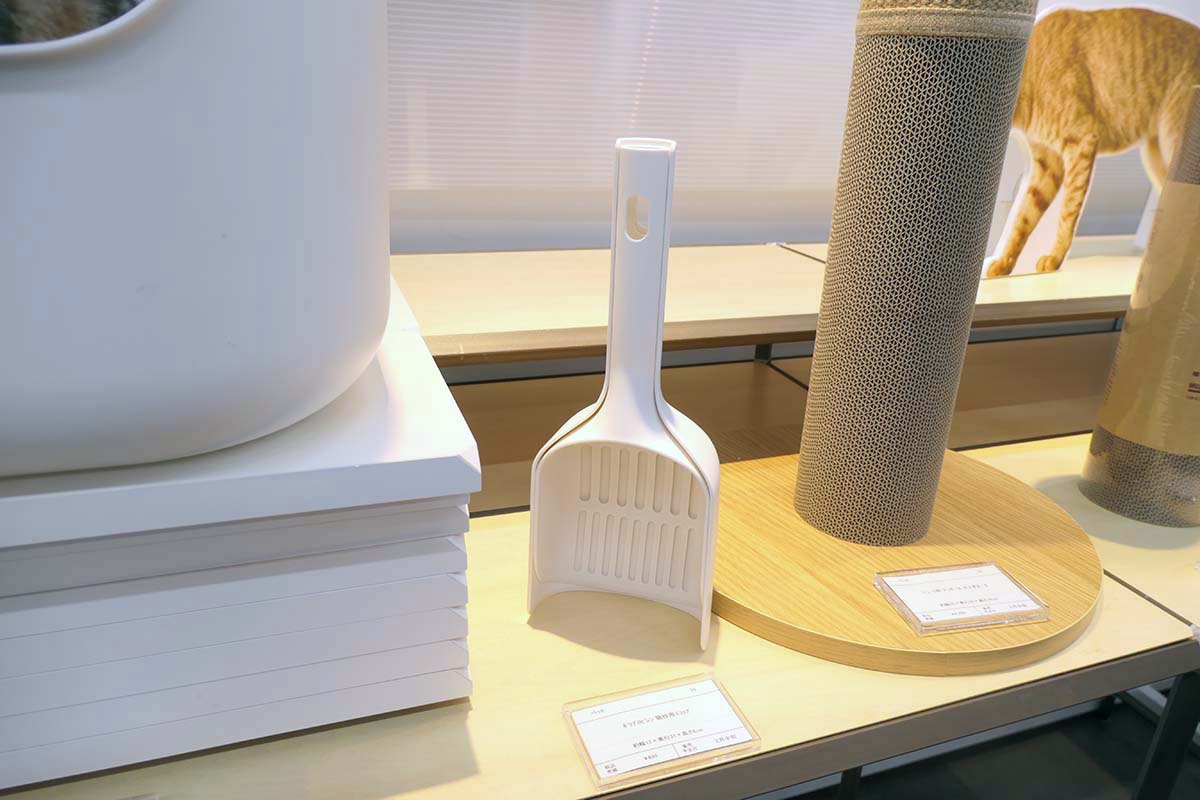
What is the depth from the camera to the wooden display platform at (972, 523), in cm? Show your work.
Opposite edges: (715, 562), (1102, 564)
True size across the line of sight ≈ 32.1 cm
Size in the image = √((1102 − 715)² + (564 − 562)²) = 387 px
Focal length ≈ 800 px
Depth = focal length × true size ÷ size in the image = 800 × 32.1 ÷ 387 = 66.4 cm
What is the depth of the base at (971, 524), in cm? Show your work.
Opposite edges: (714, 563), (1101, 563)
True size across the line of sight ≈ 32.1 cm
Size in the image = 1101 − 714 = 387 px
Depth = focal length × true size ÷ size in the image = 800 × 32.1 ÷ 387 = 66.4 cm
